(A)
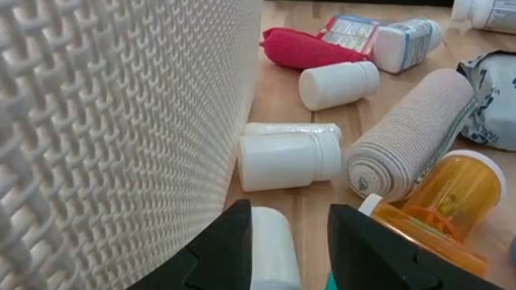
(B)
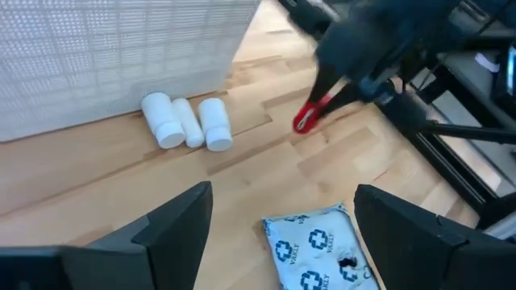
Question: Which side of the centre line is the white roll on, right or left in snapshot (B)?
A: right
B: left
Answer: B: left

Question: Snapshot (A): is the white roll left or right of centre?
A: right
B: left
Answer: A: right

